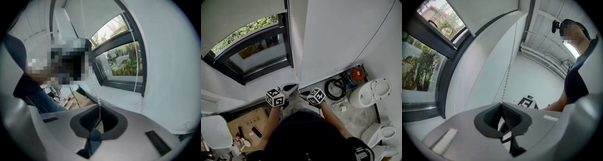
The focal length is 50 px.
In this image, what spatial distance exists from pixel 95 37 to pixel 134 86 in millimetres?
1001

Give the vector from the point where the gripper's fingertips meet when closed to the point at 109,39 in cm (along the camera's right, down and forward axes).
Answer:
(9.1, -47.6, 28.0)

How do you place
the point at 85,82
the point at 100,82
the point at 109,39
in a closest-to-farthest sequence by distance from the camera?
the point at 109,39 → the point at 85,82 → the point at 100,82

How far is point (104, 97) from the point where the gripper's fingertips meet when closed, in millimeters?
649

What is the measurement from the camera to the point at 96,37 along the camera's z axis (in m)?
0.644

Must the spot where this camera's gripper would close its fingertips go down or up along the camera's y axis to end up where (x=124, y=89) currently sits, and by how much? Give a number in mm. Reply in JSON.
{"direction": "down", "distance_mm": 68}

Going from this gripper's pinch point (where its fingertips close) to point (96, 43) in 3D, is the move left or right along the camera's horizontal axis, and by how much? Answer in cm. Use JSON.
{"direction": "left", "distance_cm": 7.8}

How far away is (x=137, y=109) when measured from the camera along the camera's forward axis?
378 millimetres

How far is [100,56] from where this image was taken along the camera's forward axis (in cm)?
83.9

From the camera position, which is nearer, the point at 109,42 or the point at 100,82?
the point at 109,42

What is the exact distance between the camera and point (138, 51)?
1.327 ft

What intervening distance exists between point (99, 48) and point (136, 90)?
0.720 meters

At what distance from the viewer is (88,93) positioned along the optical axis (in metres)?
1.173

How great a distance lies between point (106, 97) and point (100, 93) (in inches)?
6.44

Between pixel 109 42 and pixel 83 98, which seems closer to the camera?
pixel 109 42

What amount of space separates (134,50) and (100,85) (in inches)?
32.71

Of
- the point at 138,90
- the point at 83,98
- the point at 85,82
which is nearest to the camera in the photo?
the point at 138,90

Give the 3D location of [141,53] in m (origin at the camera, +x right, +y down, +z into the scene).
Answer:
(0.338, -0.231, 0.287)

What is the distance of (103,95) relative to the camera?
755 mm

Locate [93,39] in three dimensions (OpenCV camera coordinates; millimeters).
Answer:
(-143, -763, 697)

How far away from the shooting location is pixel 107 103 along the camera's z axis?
2.080 feet

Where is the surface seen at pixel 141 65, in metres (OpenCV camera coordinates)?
(0.510, -0.204, 0.475)

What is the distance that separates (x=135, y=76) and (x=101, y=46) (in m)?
0.637

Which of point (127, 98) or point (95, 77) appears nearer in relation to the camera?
point (127, 98)

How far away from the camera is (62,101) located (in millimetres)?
759

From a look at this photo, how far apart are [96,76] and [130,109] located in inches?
29.93

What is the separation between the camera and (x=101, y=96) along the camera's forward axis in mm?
750
